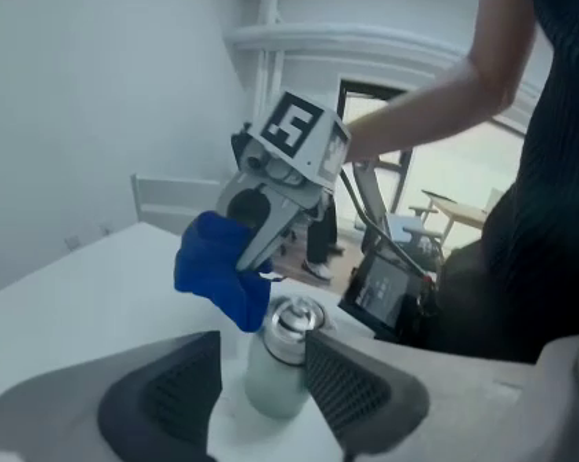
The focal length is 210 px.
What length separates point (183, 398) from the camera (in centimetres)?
6.6

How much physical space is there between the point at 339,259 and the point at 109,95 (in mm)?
2362

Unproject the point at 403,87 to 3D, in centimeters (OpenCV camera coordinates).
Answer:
(135.1, -162.2, 197.4)

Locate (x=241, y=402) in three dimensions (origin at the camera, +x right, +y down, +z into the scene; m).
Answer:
(-0.048, 0.190, 0.187)

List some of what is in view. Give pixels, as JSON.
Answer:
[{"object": "can", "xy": [279, 356]}]

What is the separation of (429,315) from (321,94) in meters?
2.669

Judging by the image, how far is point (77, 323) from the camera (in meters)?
0.196

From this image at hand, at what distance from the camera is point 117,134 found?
99.9cm

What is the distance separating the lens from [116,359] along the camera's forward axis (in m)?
0.055

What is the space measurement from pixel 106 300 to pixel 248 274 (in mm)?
260

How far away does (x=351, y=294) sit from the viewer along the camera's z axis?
0.234 metres

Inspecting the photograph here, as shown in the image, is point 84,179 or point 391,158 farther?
point 391,158

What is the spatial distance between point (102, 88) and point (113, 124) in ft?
0.793

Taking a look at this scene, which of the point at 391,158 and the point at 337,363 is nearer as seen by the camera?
the point at 337,363

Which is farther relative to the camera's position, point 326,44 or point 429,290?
point 326,44

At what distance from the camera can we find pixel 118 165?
1.071 m

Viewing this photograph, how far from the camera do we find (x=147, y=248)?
1.293ft

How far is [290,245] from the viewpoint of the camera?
2.272 metres
